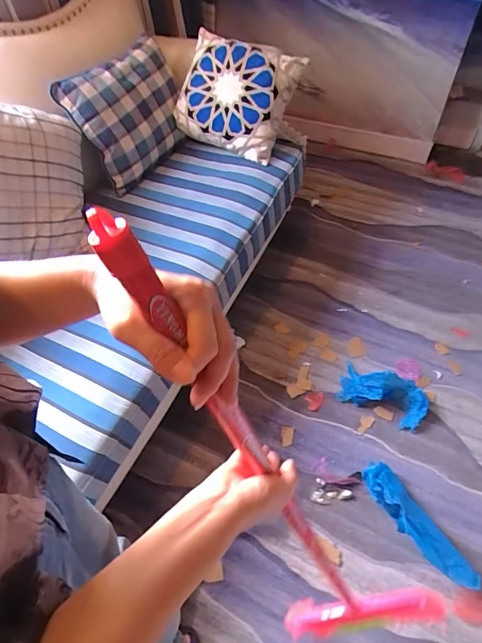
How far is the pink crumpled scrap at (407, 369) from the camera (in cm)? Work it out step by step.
Endpoints: (395, 365), (420, 373)
Real size ≈ 9.2 cm
Size in the image = sqrt((420 - 395)^2 + (373 - 365)^2) = 26 px
Focal length ≈ 390 px
Distance from the camera = focal length * real size / size in the image = 390 * 9.2 / 26 = 138.0 cm
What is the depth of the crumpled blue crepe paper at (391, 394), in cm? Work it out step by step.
Endpoints: (343, 375), (428, 413)
Real size ≈ 30.8 cm
Size in the image = sqrt((428 - 343)^2 + (413 - 375)^2) = 93 px
Distance from the camera = focal length * real size / size in the image = 390 * 30.8 / 93 = 129.2 cm
